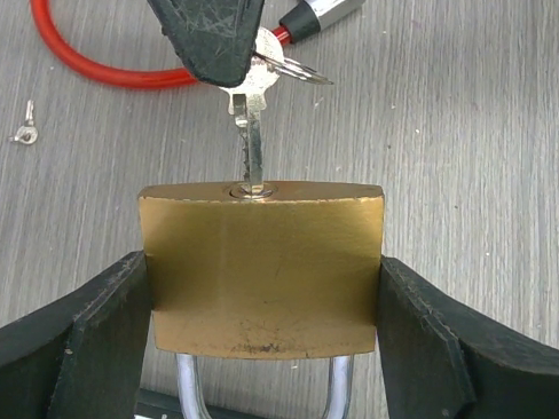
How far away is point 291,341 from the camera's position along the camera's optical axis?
0.143 metres

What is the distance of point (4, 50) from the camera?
14.72 inches

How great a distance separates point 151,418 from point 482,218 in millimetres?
244

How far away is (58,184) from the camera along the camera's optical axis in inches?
13.84

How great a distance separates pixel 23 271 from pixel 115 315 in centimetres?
27.5

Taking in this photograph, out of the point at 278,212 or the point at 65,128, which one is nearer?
the point at 278,212

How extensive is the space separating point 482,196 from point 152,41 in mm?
259

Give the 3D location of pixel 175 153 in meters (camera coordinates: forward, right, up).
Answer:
(0.349, -0.074, 0.039)

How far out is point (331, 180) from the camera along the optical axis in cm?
33.8

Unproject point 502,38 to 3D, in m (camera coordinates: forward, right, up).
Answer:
(0.346, 0.155, 0.119)

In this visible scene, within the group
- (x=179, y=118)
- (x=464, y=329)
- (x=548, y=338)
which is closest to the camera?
(x=464, y=329)

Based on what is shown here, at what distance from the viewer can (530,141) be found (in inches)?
13.06

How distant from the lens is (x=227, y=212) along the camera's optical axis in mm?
128

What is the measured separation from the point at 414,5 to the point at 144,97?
20.5 cm

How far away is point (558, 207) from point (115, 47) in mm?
330

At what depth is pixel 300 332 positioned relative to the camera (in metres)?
0.142

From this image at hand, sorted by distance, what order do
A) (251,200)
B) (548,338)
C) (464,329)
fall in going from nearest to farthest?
(464,329)
(251,200)
(548,338)

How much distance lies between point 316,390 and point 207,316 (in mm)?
199

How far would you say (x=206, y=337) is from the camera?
0.469 feet

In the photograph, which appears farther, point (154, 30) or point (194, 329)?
point (154, 30)

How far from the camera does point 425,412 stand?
9.7cm

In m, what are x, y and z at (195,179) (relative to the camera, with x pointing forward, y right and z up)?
(0.345, -0.059, 0.021)

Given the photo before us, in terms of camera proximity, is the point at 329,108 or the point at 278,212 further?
the point at 329,108
